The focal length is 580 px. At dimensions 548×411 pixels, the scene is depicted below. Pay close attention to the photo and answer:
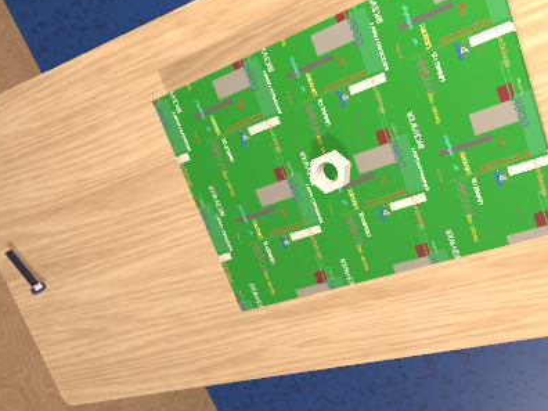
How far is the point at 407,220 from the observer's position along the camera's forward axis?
31.2cm

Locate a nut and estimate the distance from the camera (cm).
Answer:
[321, 177], 32.2 cm

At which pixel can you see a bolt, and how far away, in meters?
(25, 273), 0.469 meters

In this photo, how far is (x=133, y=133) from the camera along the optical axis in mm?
400

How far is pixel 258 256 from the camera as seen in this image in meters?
0.359

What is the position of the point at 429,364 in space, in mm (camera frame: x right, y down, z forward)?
(97, 99, 347)

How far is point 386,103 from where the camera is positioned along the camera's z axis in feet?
0.991

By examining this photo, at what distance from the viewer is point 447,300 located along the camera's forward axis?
0.331 m

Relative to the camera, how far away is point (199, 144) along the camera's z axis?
358mm

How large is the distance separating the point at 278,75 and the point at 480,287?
0.534 feet

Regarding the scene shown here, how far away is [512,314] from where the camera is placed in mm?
316

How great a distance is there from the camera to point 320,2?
0.325 metres

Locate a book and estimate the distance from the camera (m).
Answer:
(399, 126), 0.302 m

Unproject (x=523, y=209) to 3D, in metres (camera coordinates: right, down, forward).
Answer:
(0.126, 0.001, 0.283)
